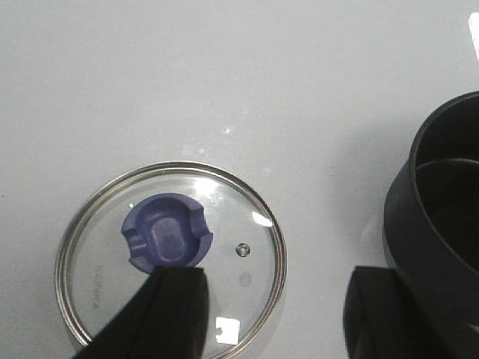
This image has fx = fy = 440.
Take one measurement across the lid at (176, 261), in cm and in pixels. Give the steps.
True size ≈ 17.5 cm
Edge pixels: (64, 237), (283, 284)
Size in pixels = √((283 − 64)² + (284 − 237)²) = 224 px
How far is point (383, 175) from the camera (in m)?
0.40
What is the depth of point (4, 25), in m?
0.45
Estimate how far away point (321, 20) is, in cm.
48.9
